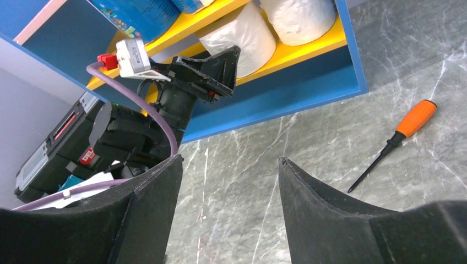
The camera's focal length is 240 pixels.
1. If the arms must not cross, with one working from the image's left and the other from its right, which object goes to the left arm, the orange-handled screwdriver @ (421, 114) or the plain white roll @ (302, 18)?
the plain white roll
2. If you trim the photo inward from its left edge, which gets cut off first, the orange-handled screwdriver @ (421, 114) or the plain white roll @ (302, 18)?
the plain white roll
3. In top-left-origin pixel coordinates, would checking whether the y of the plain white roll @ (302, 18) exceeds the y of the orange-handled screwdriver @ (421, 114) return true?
no
